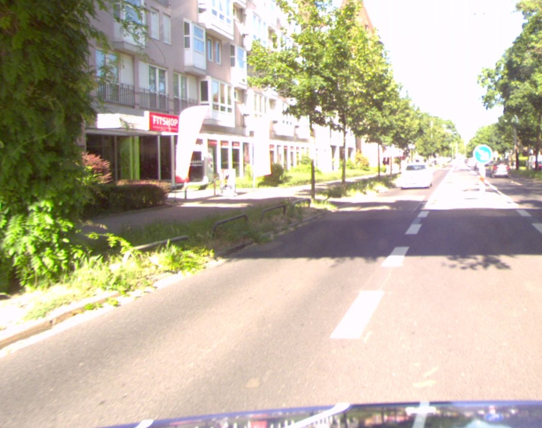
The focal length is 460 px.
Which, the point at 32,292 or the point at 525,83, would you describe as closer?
the point at 32,292

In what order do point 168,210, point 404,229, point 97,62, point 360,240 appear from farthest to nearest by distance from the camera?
point 168,210 > point 404,229 > point 360,240 > point 97,62

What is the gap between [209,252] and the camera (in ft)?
29.7

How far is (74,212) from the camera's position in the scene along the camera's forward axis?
22.2ft

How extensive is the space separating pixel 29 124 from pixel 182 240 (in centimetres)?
376

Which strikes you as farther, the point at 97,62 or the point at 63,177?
the point at 97,62

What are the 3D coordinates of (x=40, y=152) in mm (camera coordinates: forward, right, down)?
(6444, -2449, -748)

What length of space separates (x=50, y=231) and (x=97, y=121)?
4.81ft

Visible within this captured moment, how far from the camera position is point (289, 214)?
1289cm

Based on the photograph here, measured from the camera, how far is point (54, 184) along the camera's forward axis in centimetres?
677

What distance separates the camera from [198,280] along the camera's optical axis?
25.8ft

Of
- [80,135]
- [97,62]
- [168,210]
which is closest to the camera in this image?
[80,135]

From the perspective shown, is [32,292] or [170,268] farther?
[170,268]

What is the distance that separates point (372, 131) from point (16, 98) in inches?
918

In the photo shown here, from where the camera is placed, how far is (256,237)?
1067 centimetres

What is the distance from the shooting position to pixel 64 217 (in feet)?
22.2

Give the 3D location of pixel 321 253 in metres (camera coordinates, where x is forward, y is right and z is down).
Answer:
(9.06, 1.03, 0.76)

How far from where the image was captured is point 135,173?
24799mm

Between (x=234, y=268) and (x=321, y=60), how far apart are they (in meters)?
8.32

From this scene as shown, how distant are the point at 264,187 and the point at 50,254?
1830 cm

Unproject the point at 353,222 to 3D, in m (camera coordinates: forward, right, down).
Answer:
(13.28, 2.42, 0.26)

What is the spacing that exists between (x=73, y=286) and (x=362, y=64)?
37.3 feet

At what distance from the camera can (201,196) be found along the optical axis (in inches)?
869
